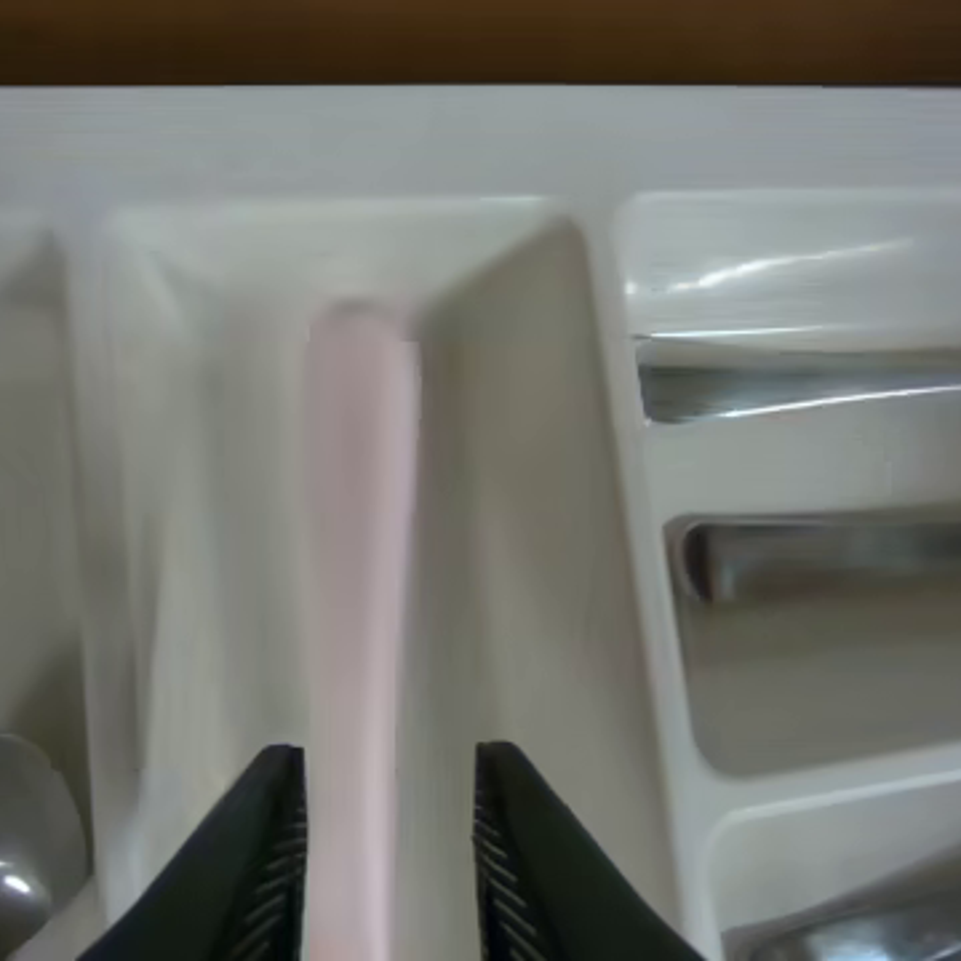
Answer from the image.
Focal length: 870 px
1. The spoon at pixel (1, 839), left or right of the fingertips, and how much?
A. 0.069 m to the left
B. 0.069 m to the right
A. 0.069 m to the left
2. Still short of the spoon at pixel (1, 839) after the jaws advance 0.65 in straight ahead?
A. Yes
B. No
A. Yes
